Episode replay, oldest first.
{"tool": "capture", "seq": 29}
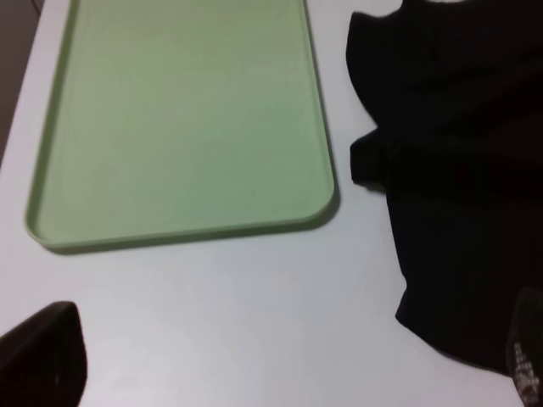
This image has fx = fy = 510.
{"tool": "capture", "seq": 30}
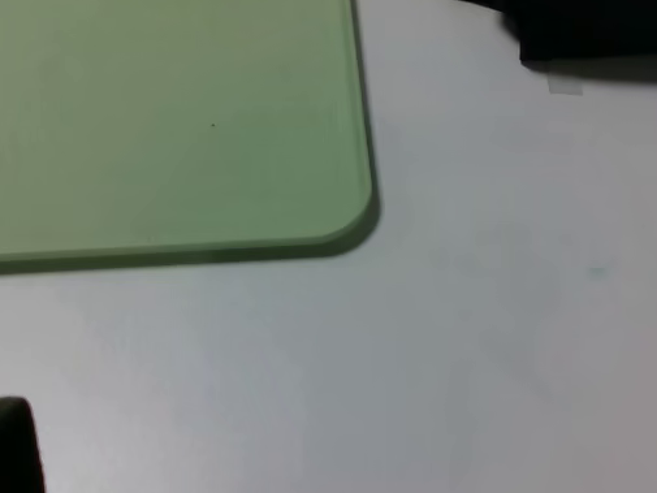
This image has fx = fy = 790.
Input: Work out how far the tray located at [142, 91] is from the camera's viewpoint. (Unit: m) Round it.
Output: 0.47 metres.
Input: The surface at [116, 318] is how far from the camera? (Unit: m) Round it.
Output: 0.40 metres.
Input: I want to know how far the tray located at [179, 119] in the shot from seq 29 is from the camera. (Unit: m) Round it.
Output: 0.51 metres.
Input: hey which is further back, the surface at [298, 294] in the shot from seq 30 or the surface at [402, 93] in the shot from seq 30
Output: The surface at [402, 93] in the shot from seq 30.
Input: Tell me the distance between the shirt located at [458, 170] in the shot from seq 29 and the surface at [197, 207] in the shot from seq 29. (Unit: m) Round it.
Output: 0.22 metres.
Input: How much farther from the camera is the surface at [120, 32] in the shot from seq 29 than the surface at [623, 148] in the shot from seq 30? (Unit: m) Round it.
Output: 0.13 metres.
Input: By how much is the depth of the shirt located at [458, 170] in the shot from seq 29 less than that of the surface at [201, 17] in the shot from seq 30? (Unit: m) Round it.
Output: 0.09 metres.
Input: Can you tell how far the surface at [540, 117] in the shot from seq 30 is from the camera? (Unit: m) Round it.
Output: 0.47 metres.
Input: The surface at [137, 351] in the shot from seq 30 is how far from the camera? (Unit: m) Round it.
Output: 0.39 metres.
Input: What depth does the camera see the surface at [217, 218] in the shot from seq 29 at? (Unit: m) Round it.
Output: 0.45 metres.
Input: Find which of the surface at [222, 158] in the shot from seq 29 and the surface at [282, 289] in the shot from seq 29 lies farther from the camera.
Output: The surface at [222, 158] in the shot from seq 29.
